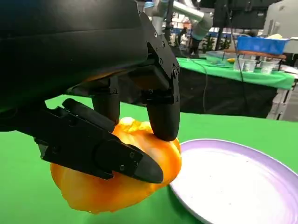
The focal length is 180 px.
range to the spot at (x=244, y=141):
401 mm
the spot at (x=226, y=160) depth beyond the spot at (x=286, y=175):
47 mm
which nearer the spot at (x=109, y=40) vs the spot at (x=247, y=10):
The spot at (x=109, y=40)
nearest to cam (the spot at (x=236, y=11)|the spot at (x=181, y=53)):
The spot at (x=181, y=53)
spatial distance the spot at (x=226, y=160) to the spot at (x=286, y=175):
86 mm
